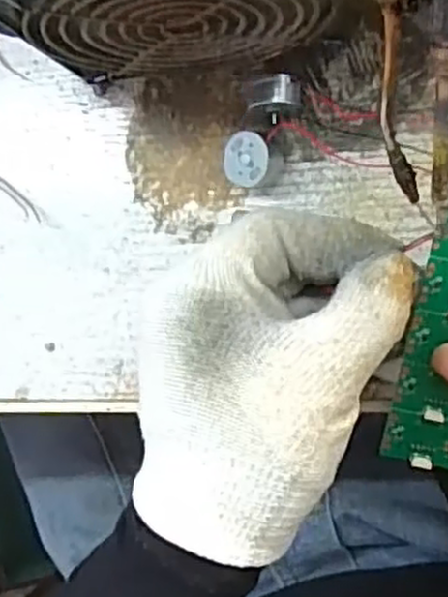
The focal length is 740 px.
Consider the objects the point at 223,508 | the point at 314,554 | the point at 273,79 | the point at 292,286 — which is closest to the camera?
the point at 223,508

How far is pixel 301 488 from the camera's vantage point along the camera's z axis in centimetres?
22.7

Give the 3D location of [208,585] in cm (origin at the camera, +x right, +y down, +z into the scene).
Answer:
(-0.4, 8.9, 23.7)

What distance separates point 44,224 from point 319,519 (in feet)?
0.720

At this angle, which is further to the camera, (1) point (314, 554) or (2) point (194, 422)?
(1) point (314, 554)

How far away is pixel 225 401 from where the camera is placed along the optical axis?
22.5 centimetres

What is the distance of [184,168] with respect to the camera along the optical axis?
1.105ft

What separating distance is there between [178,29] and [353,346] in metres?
0.141

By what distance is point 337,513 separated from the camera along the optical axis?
1.354 ft

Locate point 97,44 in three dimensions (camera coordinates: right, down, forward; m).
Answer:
(-0.049, -0.099, 0.283)

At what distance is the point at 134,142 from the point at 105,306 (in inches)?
3.01

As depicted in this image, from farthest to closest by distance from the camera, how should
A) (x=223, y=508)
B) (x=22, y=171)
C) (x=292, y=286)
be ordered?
(x=22, y=171) > (x=292, y=286) > (x=223, y=508)

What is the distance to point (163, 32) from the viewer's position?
0.277m

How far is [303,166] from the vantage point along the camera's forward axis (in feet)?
1.070

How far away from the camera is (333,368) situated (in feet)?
0.730

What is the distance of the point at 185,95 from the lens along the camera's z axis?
335 mm

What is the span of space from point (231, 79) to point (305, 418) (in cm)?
17.5

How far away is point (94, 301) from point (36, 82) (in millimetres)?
107

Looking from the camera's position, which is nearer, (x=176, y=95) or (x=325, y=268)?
(x=325, y=268)

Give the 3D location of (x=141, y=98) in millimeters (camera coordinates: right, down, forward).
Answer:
(-38, -93, 339)

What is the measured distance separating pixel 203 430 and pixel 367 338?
0.057 m

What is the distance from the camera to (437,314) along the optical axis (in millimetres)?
256

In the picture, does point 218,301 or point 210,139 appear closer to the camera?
point 218,301
